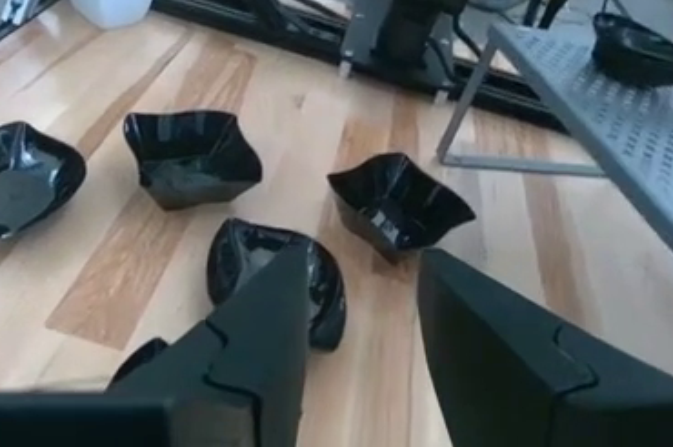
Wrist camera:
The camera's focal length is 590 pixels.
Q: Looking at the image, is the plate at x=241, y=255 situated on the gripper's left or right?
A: Left, as far as I can tell.
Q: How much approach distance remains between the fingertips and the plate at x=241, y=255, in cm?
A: 23.1 centimetres along the approach axis.
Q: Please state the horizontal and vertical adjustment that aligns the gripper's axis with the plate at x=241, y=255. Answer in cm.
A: The gripper should go 5.4 centimetres to the left and 12.6 centimetres down.
